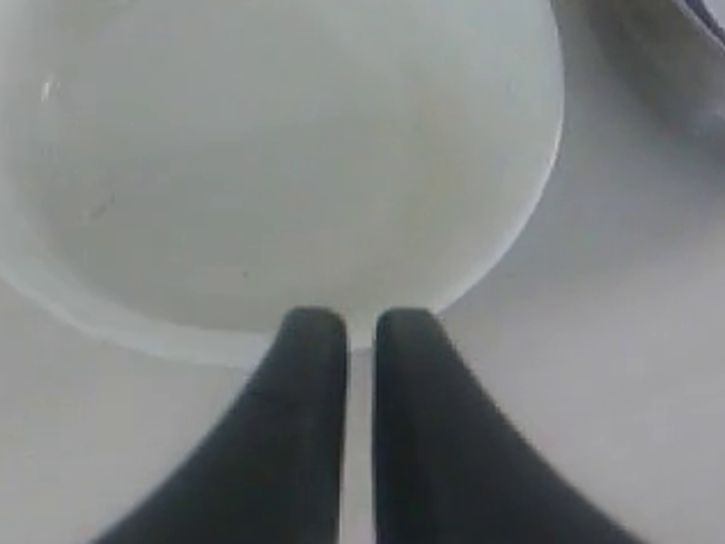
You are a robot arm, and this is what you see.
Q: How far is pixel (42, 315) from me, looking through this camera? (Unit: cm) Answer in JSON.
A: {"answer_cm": 24.5}
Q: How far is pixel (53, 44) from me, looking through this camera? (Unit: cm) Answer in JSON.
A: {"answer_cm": 24.5}
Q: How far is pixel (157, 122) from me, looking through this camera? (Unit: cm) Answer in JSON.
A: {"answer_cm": 25.4}
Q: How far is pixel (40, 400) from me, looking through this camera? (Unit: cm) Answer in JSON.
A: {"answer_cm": 23.9}
